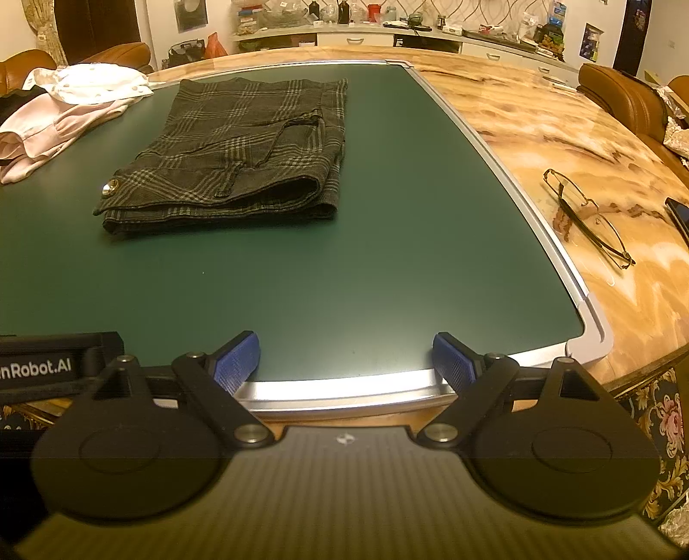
In this picture, how far from the camera is pixel column 618, row 350? In inches, please. Just the number. Answer: 6.4
What's the depth to pixel column 256, row 275? In inches, please. Just the number. Answer: 7.5
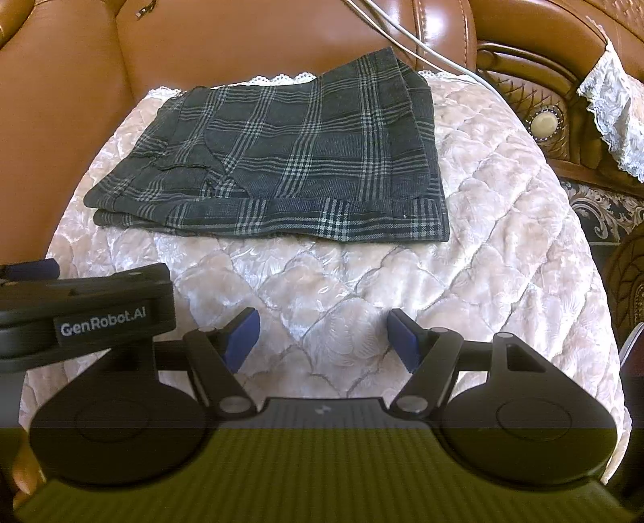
In this picture, how far from the camera is pixel column 544, row 408? In inches, please. Just the number. Answer: 1.8
What's the depth to pixel column 525, row 192? In inches, please. Just the number. Answer: 7.3
